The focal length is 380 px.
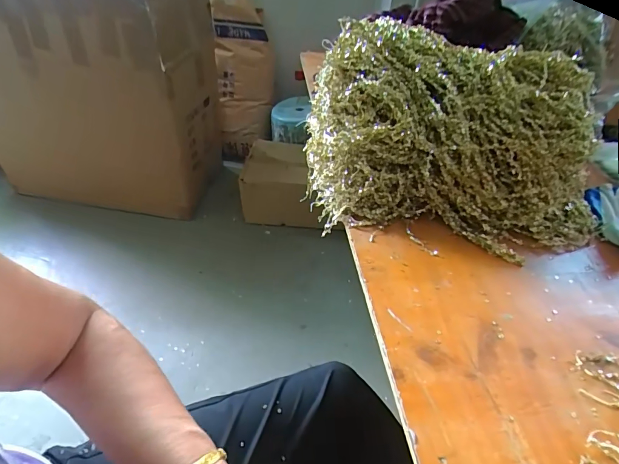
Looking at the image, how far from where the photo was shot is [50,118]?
3.569 ft

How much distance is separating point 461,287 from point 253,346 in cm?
73.0

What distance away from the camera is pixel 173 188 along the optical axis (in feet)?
4.279

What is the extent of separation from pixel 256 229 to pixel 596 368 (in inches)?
45.40

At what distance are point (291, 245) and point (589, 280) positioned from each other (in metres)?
0.949

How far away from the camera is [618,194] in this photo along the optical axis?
2.021 feet

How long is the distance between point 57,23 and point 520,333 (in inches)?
44.57

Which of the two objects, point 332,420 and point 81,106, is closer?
point 332,420

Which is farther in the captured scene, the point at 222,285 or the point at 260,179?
the point at 260,179

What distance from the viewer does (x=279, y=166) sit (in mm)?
1425

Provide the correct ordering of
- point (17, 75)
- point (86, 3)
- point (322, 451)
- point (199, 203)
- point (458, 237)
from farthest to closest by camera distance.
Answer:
point (199, 203) > point (17, 75) > point (86, 3) > point (458, 237) > point (322, 451)

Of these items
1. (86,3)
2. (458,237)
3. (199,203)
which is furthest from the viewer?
(199,203)

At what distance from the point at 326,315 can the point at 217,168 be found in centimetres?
65.7

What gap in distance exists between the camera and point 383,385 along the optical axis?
940 mm

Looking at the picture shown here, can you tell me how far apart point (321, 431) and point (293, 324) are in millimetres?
609

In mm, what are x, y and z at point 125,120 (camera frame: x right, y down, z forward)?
(-525, -318, 1081)

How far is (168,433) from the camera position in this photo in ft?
0.928

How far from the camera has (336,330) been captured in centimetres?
106.7

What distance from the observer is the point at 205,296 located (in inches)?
44.43

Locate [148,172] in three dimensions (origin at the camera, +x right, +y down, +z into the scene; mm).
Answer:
(-524, -195, 1234)

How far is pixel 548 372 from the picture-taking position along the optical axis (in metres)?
0.386

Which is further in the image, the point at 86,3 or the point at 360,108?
the point at 86,3

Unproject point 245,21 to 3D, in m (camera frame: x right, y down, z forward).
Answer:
(-0.248, -0.820, 1.474)
